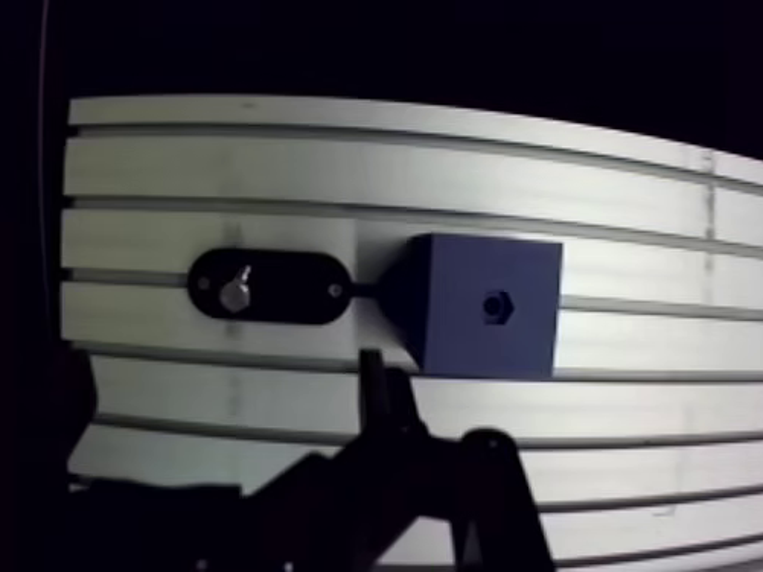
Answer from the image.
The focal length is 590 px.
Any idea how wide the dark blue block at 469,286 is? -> 7.4 cm.
